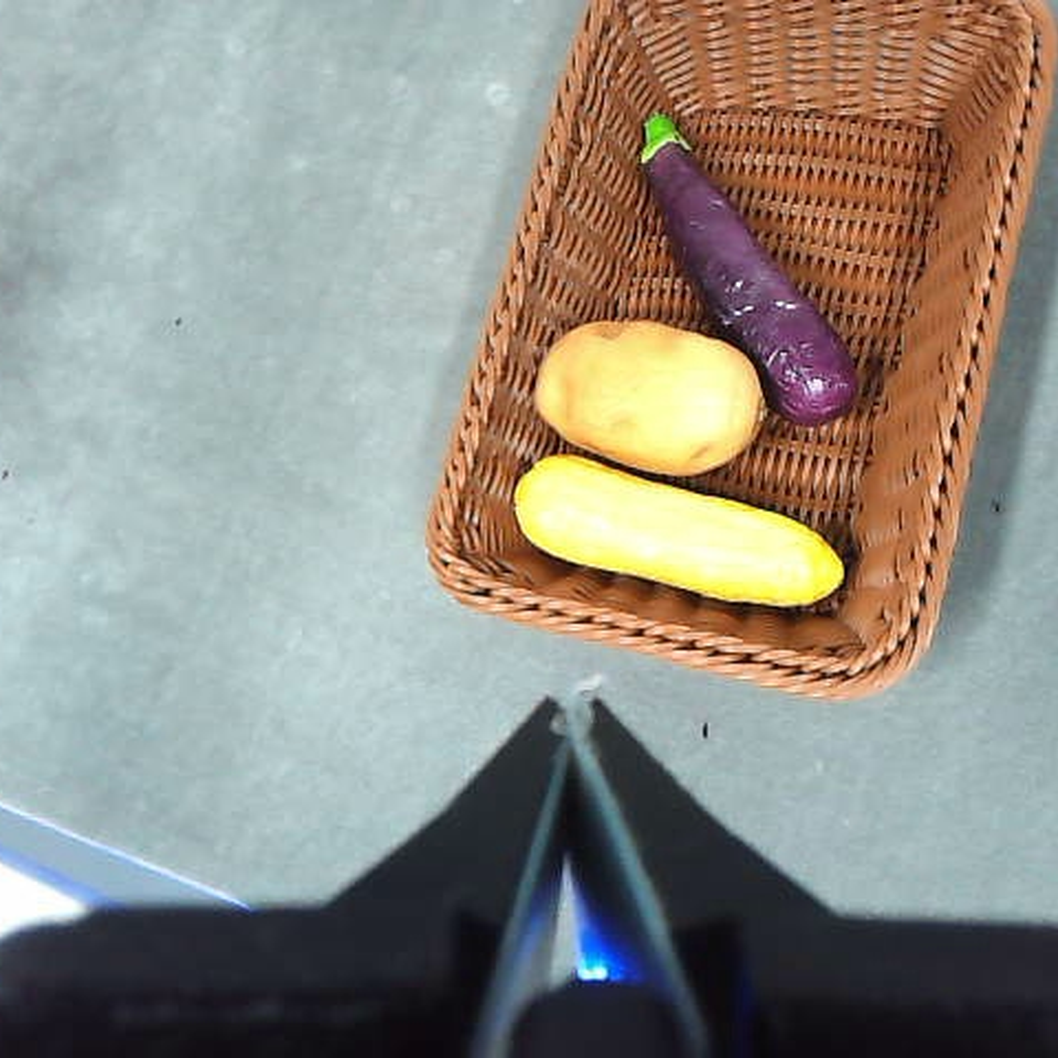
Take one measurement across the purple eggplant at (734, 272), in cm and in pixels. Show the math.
Actual size ≈ 3.0 cm
Edges: (702, 295), (765, 252)
Size in pixels = √((765 - 702)² + (295 - 252)²) = 76 px
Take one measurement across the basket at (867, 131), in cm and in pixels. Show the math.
Actual size ≈ 19.0 cm
Edges: (510, 255), (990, 362)
Size in pixels = √((990 - 510)² + (362 - 255)²) = 492 px
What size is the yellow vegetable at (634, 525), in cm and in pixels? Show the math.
Actual size ≈ 13.1 cm
Edges: (516, 491), (839, 586)
Size in pixels = √((839 - 516)² + (586 - 491)²) = 337 px
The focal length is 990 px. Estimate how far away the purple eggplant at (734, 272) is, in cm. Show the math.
Depth = focal length × actual size / size in pixels = 990 × 3.0 / 76 = 39.1 cm
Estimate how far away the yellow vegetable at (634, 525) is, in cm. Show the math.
Depth = focal length × actual size / size in pixels = 990 × 13.1 / 337 = 38.5 cm
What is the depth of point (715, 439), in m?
0.376
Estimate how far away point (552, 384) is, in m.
0.394
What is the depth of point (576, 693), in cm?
42.6
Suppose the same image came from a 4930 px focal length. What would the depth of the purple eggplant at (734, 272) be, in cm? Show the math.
Depth = focal length × actual size / size in pixels = 4930 × 3.0 / 76 = 194.6 cm
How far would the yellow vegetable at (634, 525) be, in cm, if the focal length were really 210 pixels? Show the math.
Depth = focal length × actual size / size in pixels = 210 × 13.1 / 337 = 8.2 cm
